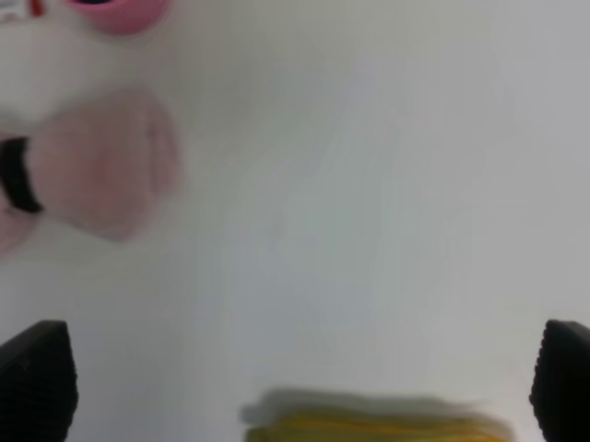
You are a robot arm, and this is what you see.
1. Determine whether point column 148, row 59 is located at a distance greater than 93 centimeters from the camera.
no
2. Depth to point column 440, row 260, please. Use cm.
approx. 42.9 centimeters
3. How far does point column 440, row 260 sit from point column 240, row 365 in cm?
approx. 17.3 centimeters
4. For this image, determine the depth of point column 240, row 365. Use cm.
approx. 43.1 centimeters
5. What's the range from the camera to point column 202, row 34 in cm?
approx. 45.3 centimeters
